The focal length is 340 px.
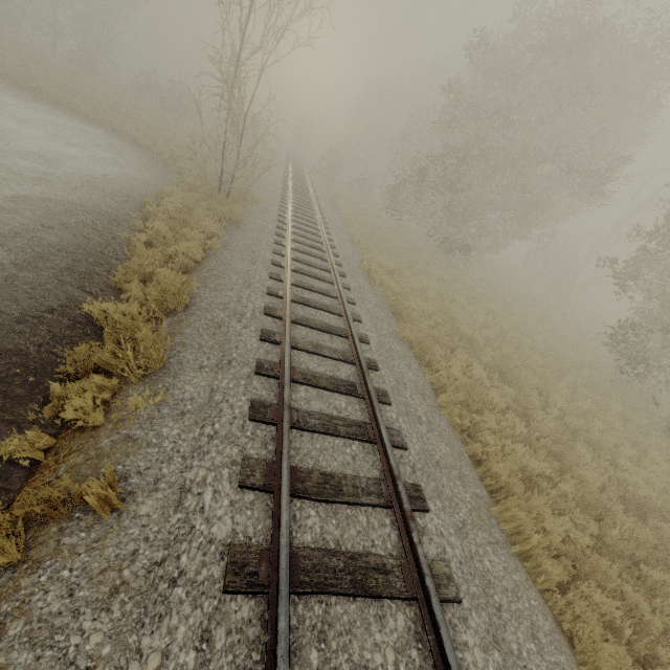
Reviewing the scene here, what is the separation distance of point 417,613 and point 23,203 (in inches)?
472

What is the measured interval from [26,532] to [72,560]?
629 millimetres

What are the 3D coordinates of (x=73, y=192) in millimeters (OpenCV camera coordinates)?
(-8065, -4412, 10344)

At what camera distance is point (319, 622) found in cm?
297

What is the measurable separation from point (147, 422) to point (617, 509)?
8563 millimetres

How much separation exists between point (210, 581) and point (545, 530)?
5.42m

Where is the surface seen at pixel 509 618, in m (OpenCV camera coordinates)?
(1.99, 3.23, 3.82)

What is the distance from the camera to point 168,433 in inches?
161

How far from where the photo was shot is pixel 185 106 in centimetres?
3462

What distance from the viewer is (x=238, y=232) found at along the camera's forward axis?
11.3 m

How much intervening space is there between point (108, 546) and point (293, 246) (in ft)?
32.5

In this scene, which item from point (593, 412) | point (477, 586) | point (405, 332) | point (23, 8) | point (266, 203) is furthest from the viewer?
point (23, 8)

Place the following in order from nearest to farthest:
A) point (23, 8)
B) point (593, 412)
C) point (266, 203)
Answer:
point (593, 412) < point (266, 203) < point (23, 8)

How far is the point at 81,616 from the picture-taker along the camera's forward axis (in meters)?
2.55

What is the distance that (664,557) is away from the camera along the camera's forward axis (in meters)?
5.79

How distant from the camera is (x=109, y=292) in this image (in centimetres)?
687

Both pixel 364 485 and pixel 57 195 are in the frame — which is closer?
pixel 364 485

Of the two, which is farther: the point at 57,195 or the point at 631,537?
the point at 57,195

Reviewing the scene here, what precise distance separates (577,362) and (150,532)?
52.9 feet

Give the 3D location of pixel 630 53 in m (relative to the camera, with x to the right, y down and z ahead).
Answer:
(14.44, -13.73, 16.36)

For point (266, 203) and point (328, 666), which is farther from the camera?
point (266, 203)

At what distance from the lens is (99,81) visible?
31.9m
